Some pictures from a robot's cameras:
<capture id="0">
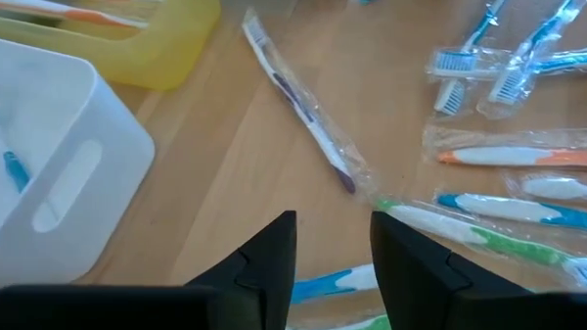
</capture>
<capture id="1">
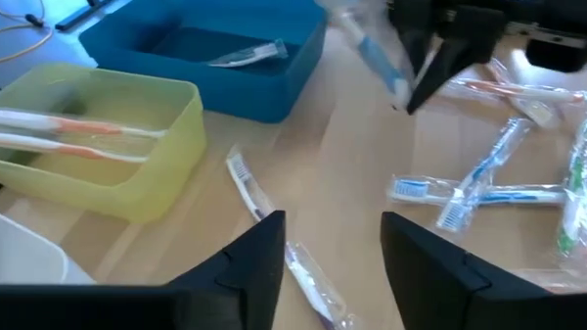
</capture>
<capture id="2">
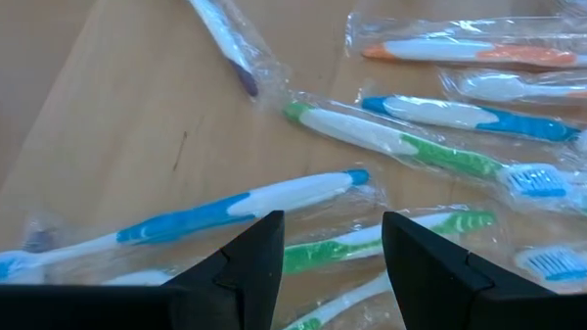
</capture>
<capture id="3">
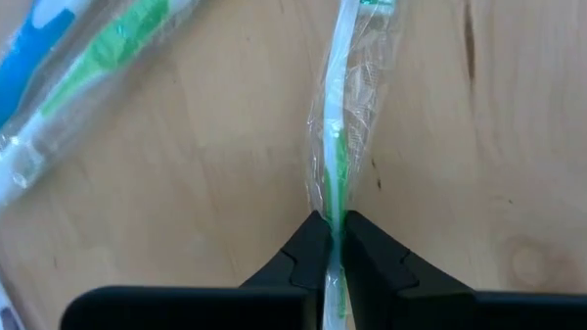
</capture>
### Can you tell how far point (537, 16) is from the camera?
About 9.5 centimeters

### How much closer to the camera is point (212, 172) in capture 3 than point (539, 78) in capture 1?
27.3 centimeters

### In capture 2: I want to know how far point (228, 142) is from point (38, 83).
About 10.4 centimeters

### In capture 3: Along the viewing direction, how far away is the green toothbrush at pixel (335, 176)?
About 10.7 centimeters

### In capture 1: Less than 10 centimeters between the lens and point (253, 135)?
No

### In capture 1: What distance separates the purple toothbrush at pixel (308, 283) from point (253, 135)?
About 17.6 centimeters

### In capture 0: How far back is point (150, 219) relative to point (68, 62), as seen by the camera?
About 3.2 centimeters

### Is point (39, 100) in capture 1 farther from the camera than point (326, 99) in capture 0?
Yes

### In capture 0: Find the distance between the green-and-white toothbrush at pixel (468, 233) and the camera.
About 19.1 centimeters

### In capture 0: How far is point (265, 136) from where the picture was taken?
About 25.1 centimeters

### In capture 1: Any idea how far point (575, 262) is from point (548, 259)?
About 1.6 centimeters

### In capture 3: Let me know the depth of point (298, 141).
About 11.0 centimeters

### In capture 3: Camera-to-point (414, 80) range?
About 10.2 centimeters

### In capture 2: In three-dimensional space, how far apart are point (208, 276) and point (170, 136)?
About 11.7 centimeters

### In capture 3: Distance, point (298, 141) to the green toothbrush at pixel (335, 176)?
About 1.7 centimeters

